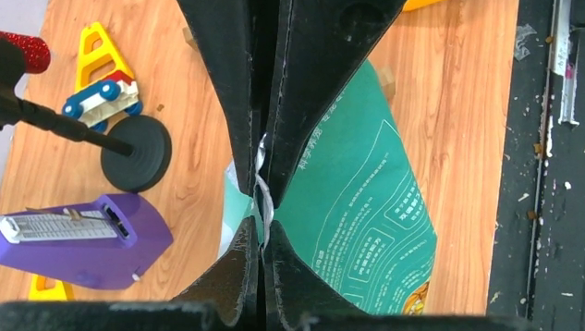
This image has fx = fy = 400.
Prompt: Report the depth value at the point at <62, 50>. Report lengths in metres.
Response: 0.630 m

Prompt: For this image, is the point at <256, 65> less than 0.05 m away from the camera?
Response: Nope

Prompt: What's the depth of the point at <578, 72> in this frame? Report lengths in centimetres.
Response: 43.2 cm

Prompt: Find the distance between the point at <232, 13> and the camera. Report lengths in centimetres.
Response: 7.7 cm

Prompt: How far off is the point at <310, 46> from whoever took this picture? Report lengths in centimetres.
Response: 7.8 cm

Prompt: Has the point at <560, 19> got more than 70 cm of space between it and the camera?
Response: Nope

